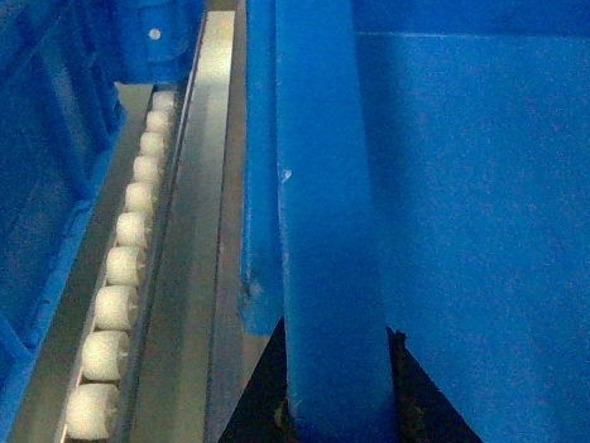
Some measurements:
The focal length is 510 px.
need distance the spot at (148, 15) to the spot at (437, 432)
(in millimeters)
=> About 473mm.
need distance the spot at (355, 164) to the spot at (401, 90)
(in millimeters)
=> About 234mm.
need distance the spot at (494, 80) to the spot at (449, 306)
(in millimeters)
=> About 147mm.
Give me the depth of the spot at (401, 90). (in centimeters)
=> Roughly 30.2cm.
